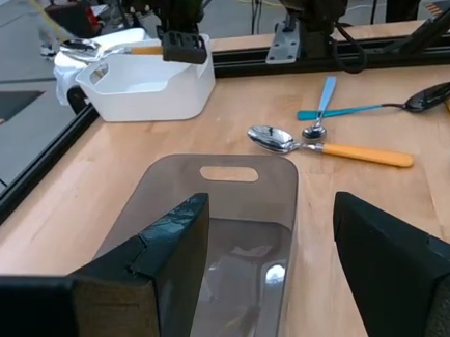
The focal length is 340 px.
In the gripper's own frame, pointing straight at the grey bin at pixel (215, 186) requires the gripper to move down.
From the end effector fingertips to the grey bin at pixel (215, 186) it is 0.221 m.
